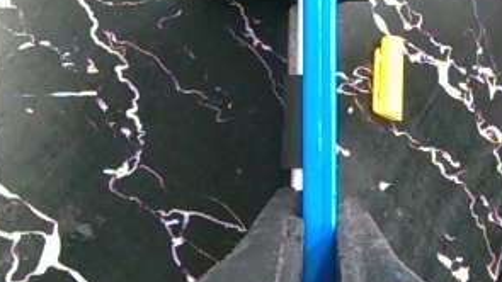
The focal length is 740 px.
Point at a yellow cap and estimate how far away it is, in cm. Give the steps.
Position in the image: (390, 46)
Opposite edges: (387, 117), (389, 36)
Span in pixels = sqrt((389 - 387)^2 + (117 - 36)^2) = 81 px
Actual span ≈ 4.2 cm
Depth = focal length * actual span / span in pixels = 740 * 4.2 / 81 = 38.4 cm
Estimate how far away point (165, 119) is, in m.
0.312
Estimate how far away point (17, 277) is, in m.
0.276
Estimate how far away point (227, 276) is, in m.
0.097
